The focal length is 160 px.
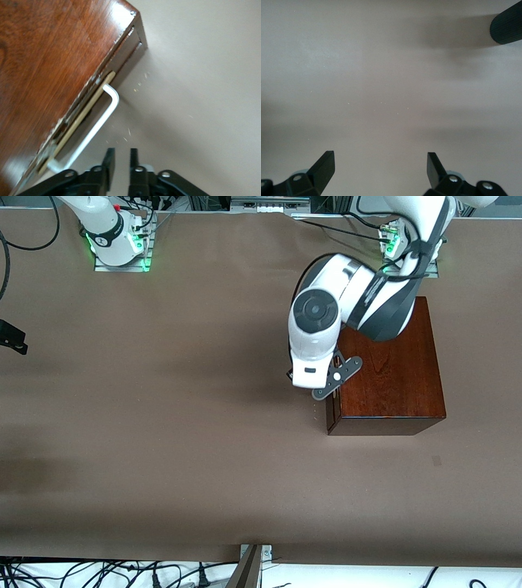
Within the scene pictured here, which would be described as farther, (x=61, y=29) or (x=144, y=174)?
(x=61, y=29)

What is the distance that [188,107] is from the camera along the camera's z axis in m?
0.361

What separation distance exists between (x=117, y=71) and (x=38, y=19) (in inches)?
4.56

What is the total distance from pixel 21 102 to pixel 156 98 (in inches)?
10.36

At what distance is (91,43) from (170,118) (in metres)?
0.268

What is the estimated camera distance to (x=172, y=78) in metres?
0.357

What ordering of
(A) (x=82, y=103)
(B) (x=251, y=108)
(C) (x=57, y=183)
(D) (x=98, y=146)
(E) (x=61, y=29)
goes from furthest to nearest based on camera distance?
(D) (x=98, y=146) → (B) (x=251, y=108) → (A) (x=82, y=103) → (E) (x=61, y=29) → (C) (x=57, y=183)

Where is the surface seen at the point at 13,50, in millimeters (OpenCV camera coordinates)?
(-130, -54, 172)

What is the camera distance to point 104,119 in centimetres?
22.1

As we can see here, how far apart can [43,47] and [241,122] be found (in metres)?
0.399

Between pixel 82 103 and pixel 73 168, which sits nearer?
pixel 82 103

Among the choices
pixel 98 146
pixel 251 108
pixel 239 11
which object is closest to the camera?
pixel 239 11

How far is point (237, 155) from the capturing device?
0.362 m

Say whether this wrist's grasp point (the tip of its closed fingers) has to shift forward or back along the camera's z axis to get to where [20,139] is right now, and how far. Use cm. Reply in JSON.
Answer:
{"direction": "forward", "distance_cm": 2.5}

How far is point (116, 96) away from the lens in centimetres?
21.7

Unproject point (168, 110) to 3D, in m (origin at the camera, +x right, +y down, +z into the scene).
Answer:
(0.086, 0.024, 0.369)

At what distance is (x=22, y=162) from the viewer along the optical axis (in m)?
0.194

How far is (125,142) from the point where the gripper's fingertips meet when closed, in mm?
236

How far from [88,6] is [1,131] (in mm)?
180

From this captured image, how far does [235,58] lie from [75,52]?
327mm

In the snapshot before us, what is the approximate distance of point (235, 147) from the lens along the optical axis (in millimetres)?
360

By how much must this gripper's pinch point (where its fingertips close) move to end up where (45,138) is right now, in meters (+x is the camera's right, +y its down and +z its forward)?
(-0.091, -0.017, 0.020)

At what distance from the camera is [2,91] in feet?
0.599

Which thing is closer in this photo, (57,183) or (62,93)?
(57,183)

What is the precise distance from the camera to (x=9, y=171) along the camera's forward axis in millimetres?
199

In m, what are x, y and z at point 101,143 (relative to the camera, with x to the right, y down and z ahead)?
(-0.077, 0.112, 0.406)

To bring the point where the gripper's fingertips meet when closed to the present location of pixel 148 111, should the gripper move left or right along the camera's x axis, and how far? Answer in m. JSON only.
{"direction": "right", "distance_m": 0.049}
